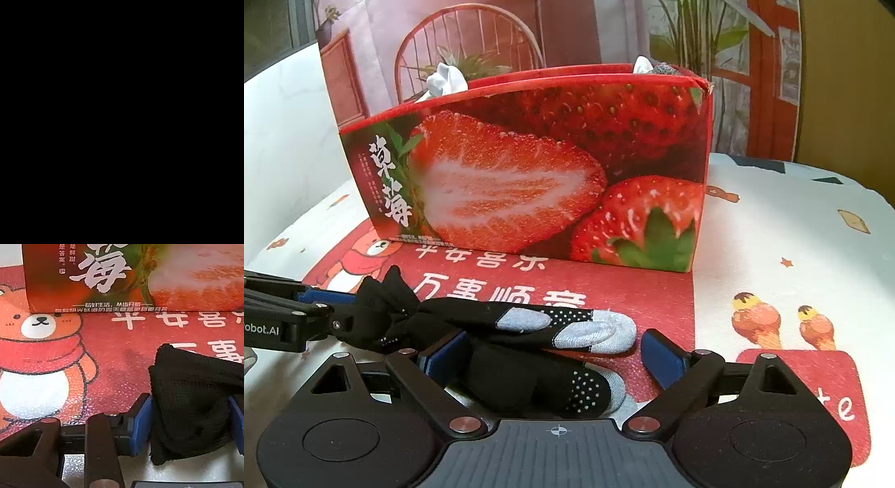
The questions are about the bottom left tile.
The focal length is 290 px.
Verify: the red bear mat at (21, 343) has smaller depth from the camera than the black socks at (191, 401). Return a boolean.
false
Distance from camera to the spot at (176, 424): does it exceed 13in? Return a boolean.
false
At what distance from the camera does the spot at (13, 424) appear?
162mm
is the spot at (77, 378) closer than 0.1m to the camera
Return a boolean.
false
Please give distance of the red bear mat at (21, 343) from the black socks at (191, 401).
126mm
